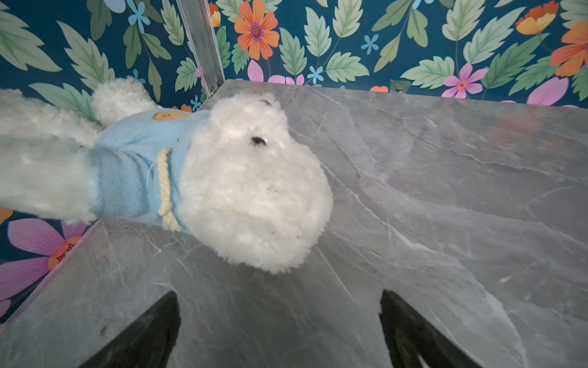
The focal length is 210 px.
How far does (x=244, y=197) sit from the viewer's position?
0.12 meters

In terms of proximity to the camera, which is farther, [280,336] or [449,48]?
[449,48]

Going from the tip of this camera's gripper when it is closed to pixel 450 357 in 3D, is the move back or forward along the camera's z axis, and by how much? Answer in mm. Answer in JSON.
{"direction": "back", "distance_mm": 36}

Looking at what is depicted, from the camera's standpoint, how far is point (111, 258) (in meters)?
0.20

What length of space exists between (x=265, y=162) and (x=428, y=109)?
337 mm

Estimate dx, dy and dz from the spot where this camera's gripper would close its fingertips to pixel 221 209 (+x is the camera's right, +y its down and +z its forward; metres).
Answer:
(-0.037, -0.037, 0.019)

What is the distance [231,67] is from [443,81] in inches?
15.69

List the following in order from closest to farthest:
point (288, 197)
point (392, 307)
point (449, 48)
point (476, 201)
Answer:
point (392, 307)
point (288, 197)
point (476, 201)
point (449, 48)

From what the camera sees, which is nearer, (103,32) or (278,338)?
(278,338)

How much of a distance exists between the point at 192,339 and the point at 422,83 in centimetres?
45.7

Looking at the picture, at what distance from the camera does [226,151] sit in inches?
4.92

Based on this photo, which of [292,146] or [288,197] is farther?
[292,146]

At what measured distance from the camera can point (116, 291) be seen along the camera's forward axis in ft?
0.59

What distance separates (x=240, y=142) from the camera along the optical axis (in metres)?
0.13

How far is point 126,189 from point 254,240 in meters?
0.10

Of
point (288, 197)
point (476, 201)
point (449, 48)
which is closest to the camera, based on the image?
point (288, 197)

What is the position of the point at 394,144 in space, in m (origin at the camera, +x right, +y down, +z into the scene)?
(0.148, -0.052, 0.281)

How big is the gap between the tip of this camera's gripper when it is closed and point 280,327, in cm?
8.2

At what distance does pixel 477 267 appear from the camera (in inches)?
6.94

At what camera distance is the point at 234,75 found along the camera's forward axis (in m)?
0.45

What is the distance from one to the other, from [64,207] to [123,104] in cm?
16.5

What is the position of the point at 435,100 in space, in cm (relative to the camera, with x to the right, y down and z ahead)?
(25.3, -13.4, 35.0)

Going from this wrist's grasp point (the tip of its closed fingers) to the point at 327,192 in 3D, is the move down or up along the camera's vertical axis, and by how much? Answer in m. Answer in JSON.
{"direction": "up", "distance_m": 0.046}

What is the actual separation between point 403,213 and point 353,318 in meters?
0.11

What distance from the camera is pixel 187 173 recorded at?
0.13m

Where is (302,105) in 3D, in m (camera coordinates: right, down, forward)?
(0.026, -0.131, 0.363)

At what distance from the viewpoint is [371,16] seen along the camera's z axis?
0.32 metres
